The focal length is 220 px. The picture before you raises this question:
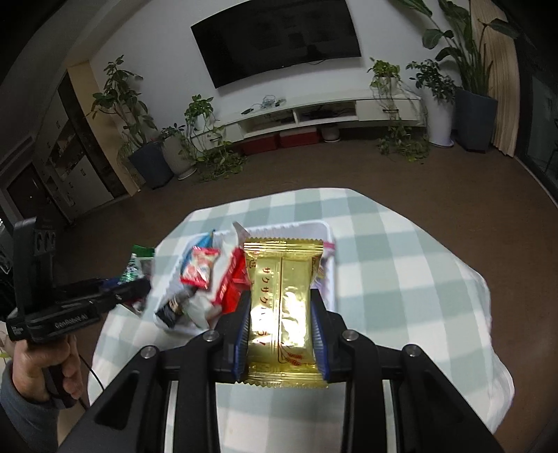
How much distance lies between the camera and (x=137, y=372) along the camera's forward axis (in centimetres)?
4.5

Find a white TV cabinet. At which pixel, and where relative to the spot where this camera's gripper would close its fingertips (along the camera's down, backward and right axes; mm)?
(314,115), offset (-1144, -1485, 296)

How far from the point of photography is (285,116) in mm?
1728

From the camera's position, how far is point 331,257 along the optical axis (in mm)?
288

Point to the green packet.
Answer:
(134,267)

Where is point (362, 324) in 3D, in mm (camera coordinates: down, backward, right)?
(103, -239, 103)

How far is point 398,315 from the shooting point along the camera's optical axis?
22.9cm

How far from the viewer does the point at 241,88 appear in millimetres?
1617

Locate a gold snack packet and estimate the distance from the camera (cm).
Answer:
[283, 300], 8.7 cm

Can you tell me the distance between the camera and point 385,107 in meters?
1.242

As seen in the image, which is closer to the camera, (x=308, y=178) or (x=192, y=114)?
(x=308, y=178)

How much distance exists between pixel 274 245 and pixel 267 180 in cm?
151.4

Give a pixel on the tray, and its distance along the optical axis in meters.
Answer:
(330,275), 0.268 meters

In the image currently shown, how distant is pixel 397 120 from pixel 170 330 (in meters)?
1.826

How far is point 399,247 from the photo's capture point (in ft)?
0.982

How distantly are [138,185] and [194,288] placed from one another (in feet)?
10.077

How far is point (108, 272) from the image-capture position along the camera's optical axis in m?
1.388

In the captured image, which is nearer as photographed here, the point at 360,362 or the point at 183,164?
the point at 360,362

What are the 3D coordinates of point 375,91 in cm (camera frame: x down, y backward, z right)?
(-113.1, -119.1, 71.8)

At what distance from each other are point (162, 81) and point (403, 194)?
2.477 meters

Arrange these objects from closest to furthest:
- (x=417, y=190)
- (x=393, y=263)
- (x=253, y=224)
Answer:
(x=393, y=263)
(x=253, y=224)
(x=417, y=190)
